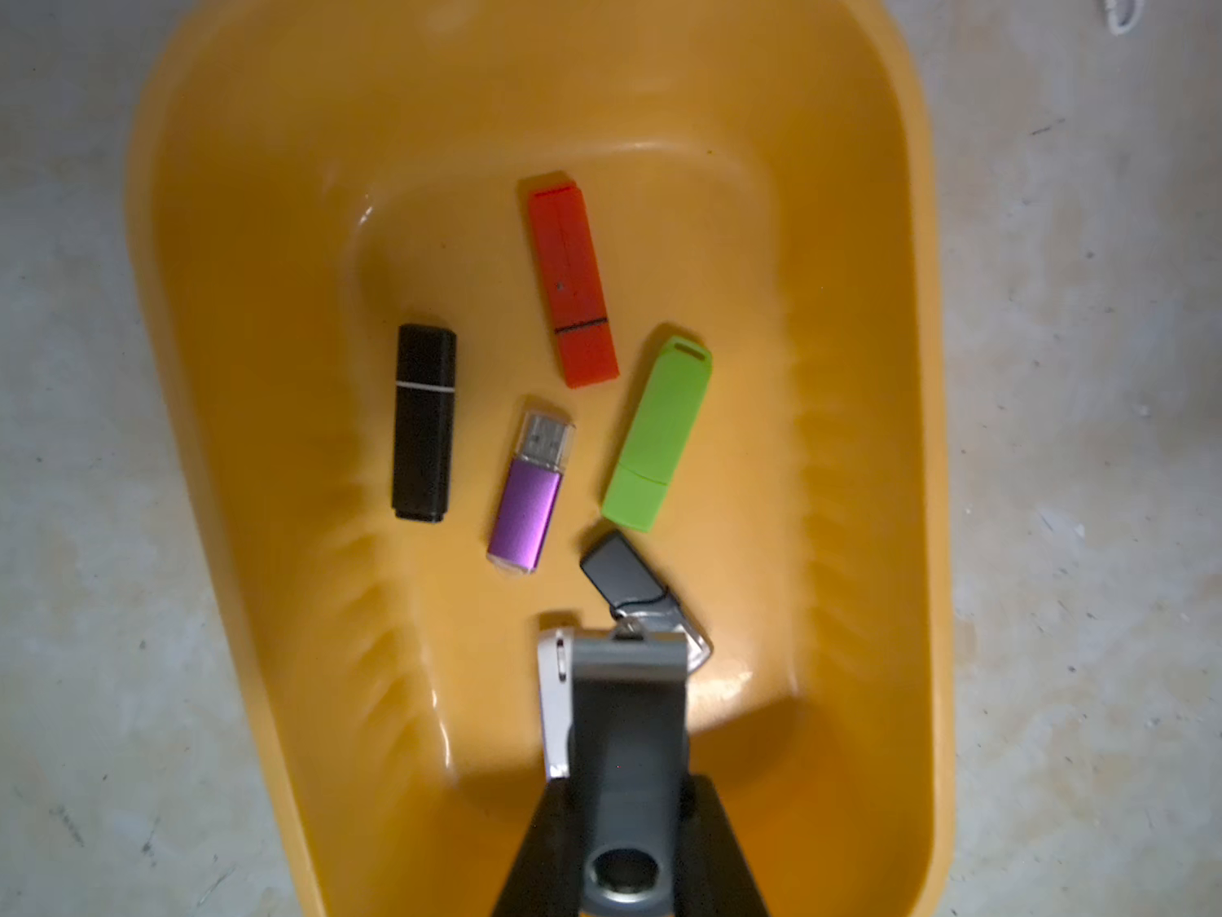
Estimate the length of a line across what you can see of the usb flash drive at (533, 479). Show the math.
Physical size ≈ 4.9 cm
Endpoints: (508, 570), (551, 417)
Apparent size = √((551 - 508)² + (570 - 417)²) = 159 px
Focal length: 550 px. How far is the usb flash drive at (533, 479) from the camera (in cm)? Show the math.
Depth = focal length × physical size / apparent size = 550 × 4.9 / 159 = 16.9 cm
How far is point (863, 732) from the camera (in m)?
0.17
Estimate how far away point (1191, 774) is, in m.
0.22
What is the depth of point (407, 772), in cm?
18.3
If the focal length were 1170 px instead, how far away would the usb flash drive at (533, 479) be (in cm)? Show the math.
Depth = focal length × physical size / apparent size = 1170 × 4.9 / 159 = 36.1 cm
